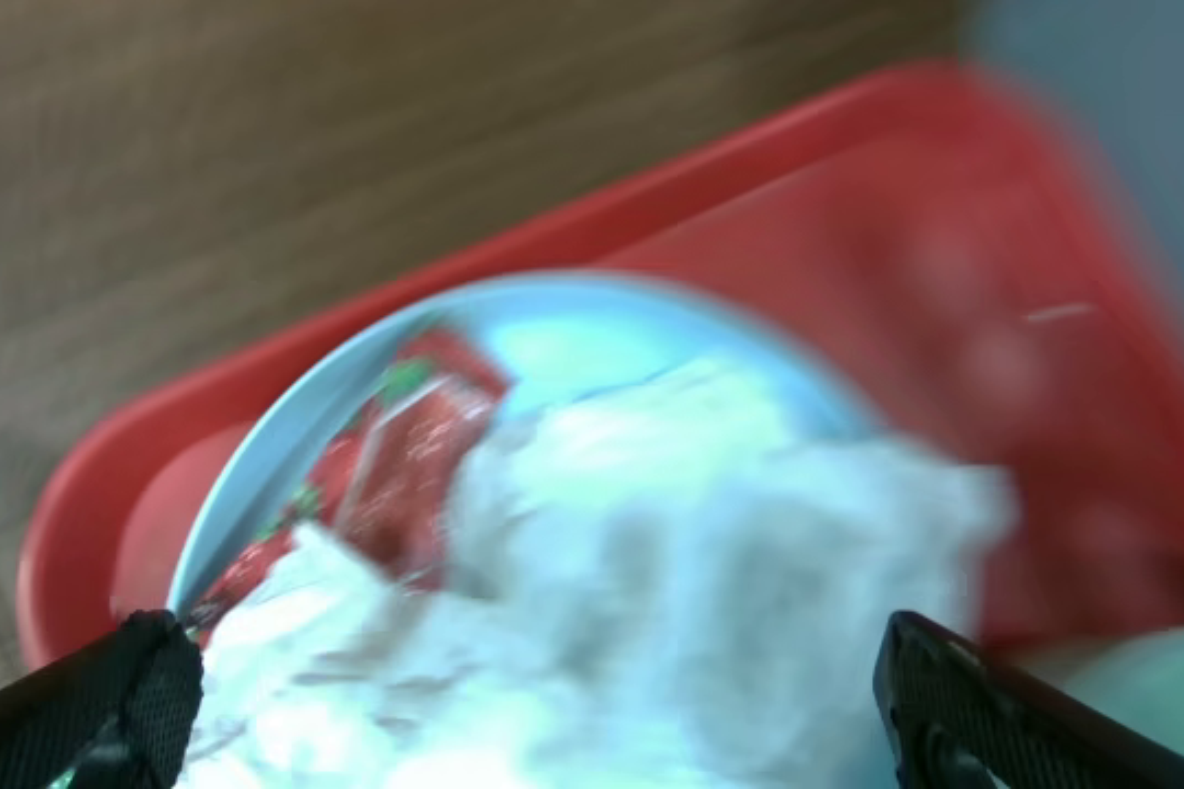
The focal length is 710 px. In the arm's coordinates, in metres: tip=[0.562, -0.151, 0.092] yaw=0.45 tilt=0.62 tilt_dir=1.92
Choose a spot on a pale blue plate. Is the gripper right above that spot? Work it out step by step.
Pale blue plate: pixel (286, 441)
Where the gripper would land: (511, 589)
Error right in the image ≈ -0.055 m
Error up in the image ≈ 0.034 m
Image right, in the arm's axes = (cos(yaw), sin(yaw)) = (cos(0.45), sin(0.45)) = (0.900, 0.435)
Image up, in the arm's axes = (-sin(yaw), cos(yaw)) = (-0.435, 0.900)
Move = error right × image right + error up × image up = -0.055 × (0.900, 0.435) + 0.034 × (-0.435, 0.900) = (-0.064, 0.007) m
Target = tip + move = (0.562, -0.151) + (-0.064, 0.007) = (0.498, -0.144) m
Length of the move = √((-0.064)² + 0.007²) = 0.064 m
Lined up (within 0.02 m)? 0.064 ≥ 0.02, so no
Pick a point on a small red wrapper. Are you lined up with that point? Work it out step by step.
Small red wrapper: pixel (411, 448)
Where the gripper would land: (511, 589)
Error right in the image ≈ -0.025 m
Error up in the image ≈ 0.033 m
Image right, in the arm's axes = (cos(yaw), sin(yaw)) = (cos(0.45), sin(0.45)) = (0.900, 0.435)
Image up, in the arm's axes = (-sin(yaw), cos(yaw)) = (-0.435, 0.900)
Move = error right × image right + error up × image up = -0.025 × (0.900, 0.435) + 0.033 × (-0.435, 0.900) = (-0.037, 0.019) m
Target = tip + move = (0.562, -0.151) + (-0.037, 0.019) = (0.525, -0.132) m
Length of the move = √((-0.037)² + 0.019²) = 0.042 m
Lined up (within 0.02 m)? 0.042 ≥ 0.02, so no
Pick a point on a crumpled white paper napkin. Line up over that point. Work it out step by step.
Crumpled white paper napkin: pixel (713, 573)
Where the gripper would land: (511, 589)
Error right in the image ≈ 0.047 m
Error up in the image ≈ 0.004 m
Image right, in the arm's axes = (cos(yaw), sin(yaw)) = (cos(0.45), sin(0.45)) = (0.900, 0.435)
Image up, in the arm's axes = (-sin(yaw), cos(yaw)) = (-0.435, 0.900)
Move = error right × image right + error up × image up = 0.047 × (0.900, 0.435) + 0.004 × (-0.435, 0.900) = (0.041, 0.024) m
Target = tip + move = (0.562, -0.151) + (0.041, 0.024) = (0.603, -0.127) m
Length of the move = √(0.041² + 0.024²) = 0.048 m
Already lined up (within 0.02 m)? 0.048 ≥ 0.02, so no
